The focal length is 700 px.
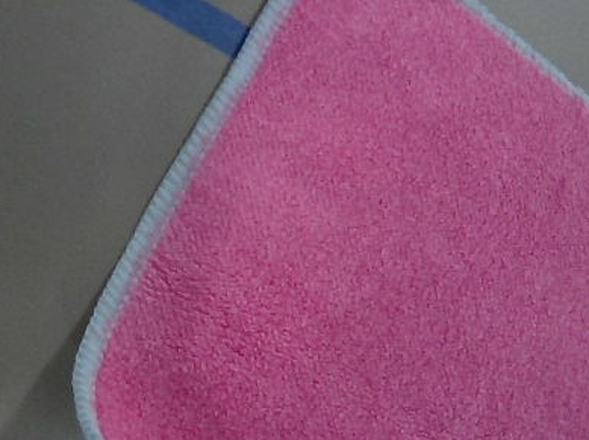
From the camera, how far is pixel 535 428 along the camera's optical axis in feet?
0.78

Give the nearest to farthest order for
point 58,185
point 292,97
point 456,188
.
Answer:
point 58,185, point 292,97, point 456,188

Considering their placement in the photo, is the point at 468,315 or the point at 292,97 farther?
the point at 468,315

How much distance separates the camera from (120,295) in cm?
18.4

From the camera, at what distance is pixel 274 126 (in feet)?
0.66

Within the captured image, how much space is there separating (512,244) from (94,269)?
0.13m

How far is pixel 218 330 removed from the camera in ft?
0.64

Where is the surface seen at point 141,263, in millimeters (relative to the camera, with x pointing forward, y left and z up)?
(186, 41, -12)

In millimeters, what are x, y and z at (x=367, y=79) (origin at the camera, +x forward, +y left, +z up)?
(214, -22, 42)

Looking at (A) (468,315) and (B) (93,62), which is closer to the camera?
(B) (93,62)

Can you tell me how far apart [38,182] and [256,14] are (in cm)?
7.8

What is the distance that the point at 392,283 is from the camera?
0.22m

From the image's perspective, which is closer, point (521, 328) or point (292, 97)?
point (292, 97)

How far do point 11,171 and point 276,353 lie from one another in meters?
0.09

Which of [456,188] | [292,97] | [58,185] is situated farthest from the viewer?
[456,188]

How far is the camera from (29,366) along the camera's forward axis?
176 millimetres

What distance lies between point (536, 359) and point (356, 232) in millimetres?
79

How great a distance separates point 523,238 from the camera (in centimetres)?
23.6

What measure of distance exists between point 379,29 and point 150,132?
0.08 meters

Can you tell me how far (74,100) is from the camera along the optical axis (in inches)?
7.11

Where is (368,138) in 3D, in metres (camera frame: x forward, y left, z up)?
(0.214, -0.022, 0.025)

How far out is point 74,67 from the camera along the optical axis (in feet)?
0.59

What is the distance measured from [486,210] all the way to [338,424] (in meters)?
0.08
